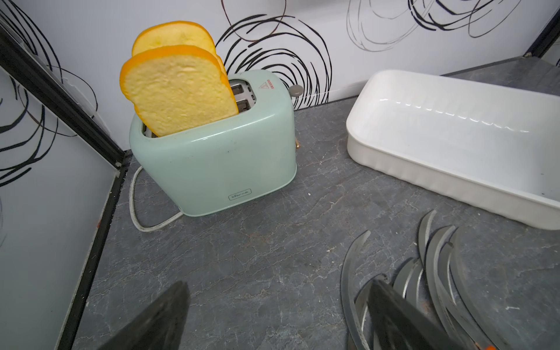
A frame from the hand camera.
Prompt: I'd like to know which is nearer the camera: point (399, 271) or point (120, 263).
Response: point (399, 271)

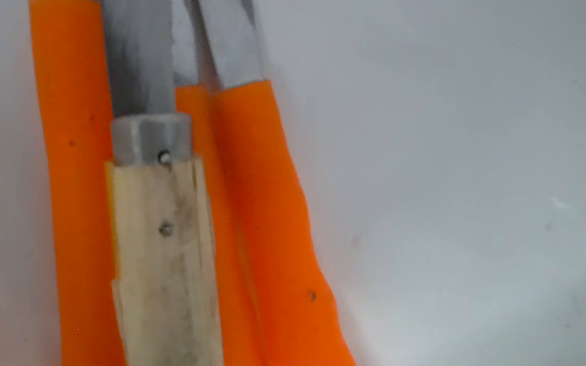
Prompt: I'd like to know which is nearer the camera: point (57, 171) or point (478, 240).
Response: point (57, 171)

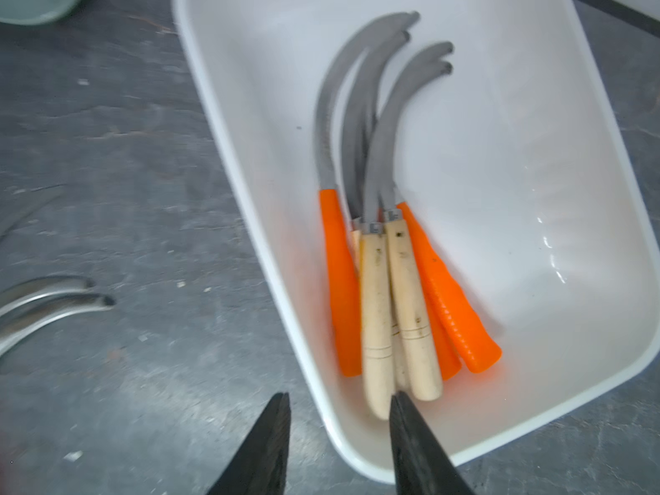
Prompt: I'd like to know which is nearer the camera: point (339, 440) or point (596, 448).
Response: point (339, 440)

